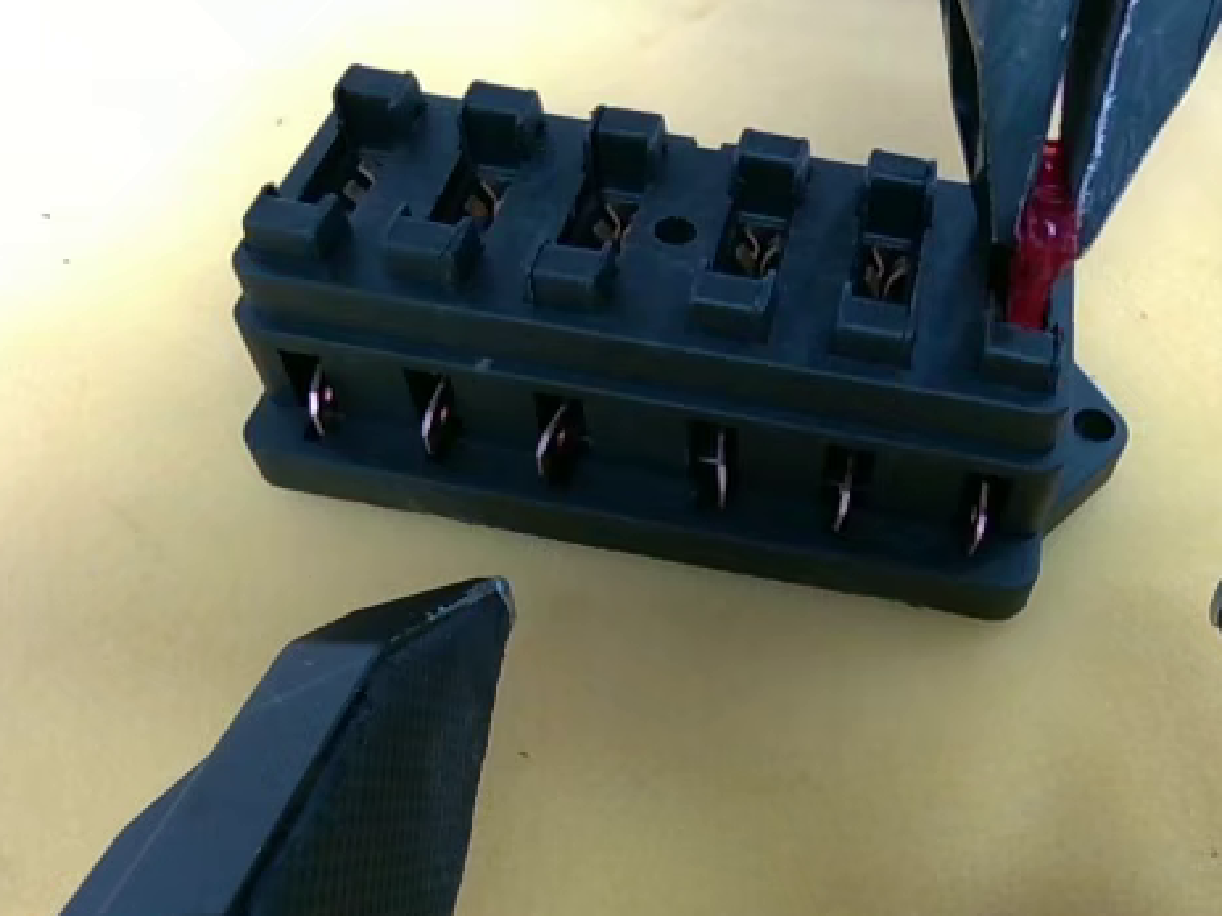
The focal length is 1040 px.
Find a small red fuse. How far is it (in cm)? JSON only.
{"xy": [1043, 252], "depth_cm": 10.5}
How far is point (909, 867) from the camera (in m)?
0.108
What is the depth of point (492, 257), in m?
0.119
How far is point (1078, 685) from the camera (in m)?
0.122
